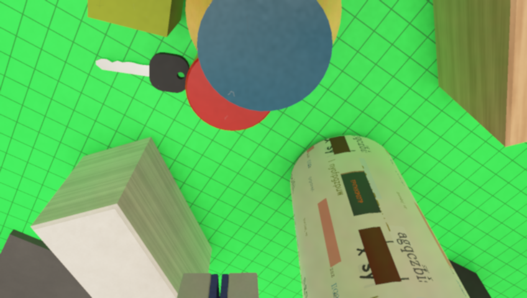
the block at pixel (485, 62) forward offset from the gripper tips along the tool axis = 63mm
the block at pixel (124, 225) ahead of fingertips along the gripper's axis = 54mm
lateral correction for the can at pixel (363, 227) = right
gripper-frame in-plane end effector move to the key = left: 41mm / up: 37mm
